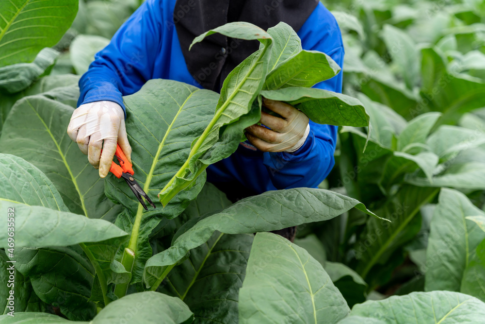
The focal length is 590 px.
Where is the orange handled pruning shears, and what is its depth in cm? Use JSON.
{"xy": [128, 176], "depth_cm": 126.4}
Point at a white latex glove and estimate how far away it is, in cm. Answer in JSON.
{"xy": [99, 133], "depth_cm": 124.4}
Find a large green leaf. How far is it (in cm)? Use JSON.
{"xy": [252, 221], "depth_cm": 116.1}
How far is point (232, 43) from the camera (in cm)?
148.3
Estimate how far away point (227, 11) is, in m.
1.46
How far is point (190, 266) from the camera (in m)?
1.39
